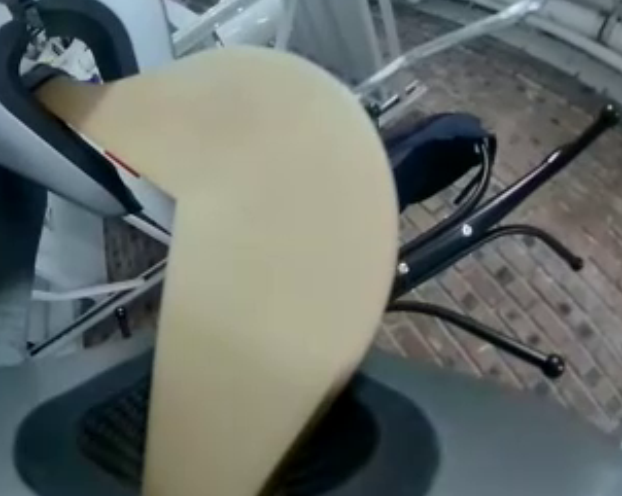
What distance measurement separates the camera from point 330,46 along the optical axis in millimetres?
1016

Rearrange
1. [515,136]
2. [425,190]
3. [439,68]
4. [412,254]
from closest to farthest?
1. [412,254]
2. [425,190]
3. [515,136]
4. [439,68]

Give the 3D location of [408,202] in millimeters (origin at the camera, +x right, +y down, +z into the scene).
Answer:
(163, -70, 520)

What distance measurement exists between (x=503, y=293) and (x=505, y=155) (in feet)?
1.439

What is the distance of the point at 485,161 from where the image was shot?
0.459 m

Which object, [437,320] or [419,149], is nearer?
[419,149]

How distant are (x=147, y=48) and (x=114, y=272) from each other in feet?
4.456

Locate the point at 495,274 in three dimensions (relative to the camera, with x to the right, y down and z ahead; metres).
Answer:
(0.495, 0.087, 0.833)

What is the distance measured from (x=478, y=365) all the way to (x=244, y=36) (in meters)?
1.055

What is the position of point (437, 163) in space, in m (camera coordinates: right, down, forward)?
(0.203, -0.124, 0.480)

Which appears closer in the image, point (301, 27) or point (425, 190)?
point (425, 190)

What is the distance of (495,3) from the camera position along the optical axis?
0.916 metres

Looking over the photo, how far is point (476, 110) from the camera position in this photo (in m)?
1.028

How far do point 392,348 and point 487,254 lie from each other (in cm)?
35.8

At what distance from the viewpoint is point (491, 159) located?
18.24 inches

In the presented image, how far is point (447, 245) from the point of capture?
0.398 metres

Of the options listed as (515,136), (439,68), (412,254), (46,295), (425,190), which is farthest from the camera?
(439,68)

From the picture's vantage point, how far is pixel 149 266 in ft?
3.851

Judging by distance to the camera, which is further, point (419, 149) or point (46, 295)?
point (46, 295)

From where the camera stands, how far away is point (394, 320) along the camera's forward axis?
86.6 cm

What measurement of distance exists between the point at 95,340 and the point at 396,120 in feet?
4.794

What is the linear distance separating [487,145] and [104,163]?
52.8cm

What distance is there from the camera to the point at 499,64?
1067 millimetres
